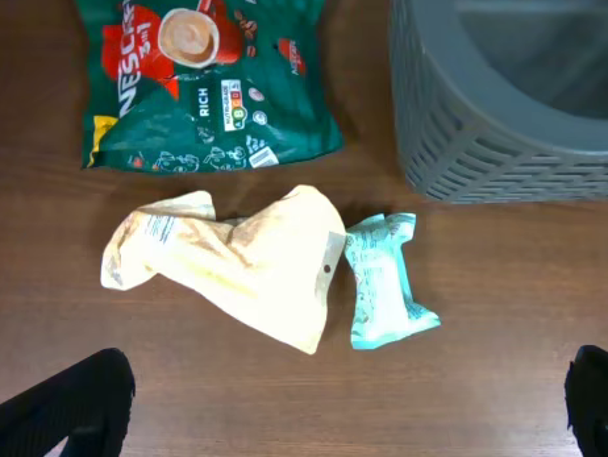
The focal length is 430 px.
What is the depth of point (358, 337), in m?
0.384
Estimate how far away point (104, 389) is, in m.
0.084
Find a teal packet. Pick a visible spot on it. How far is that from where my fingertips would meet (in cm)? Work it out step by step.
Where the fingertips would meet: pixel (360, 372), depth: about 9.5 cm
Teal packet: pixel (391, 318), depth: about 37.7 cm
Ahead = object depth - fingertip depth = 37.7 - 9.5 = 28.2 cm
Right of the fingertips: about 2.4 cm
Down from the fingertips: about 5.2 cm
Distance = sqrt(ahead^2 + right^2 + down^2) = sqrt(28.2^2 + 2.4^2 + 5.2^2) = 28.8 cm
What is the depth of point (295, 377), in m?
0.396
